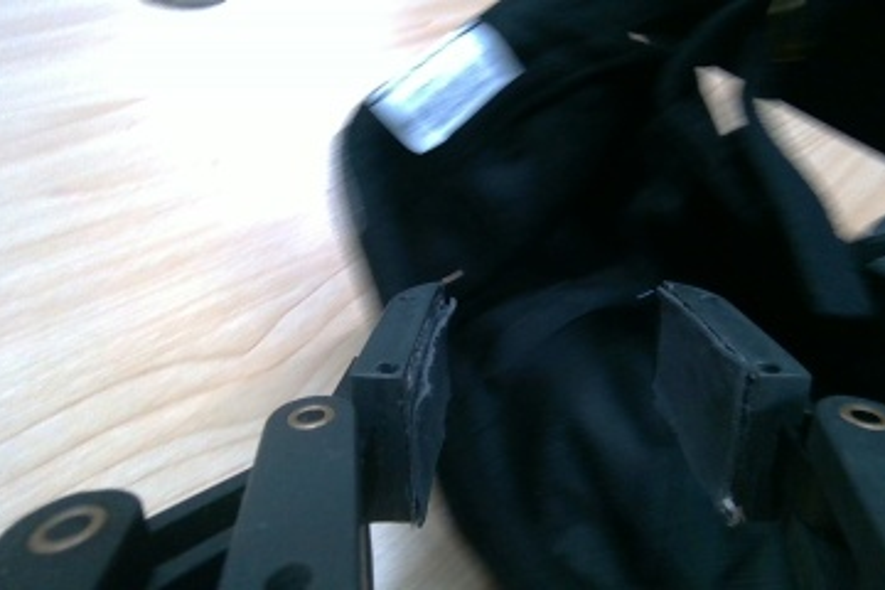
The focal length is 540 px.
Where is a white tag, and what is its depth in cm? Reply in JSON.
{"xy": [426, 104], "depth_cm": 13.6}
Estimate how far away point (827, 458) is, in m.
0.060
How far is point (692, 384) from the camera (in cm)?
8.8
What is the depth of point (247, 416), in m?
0.158
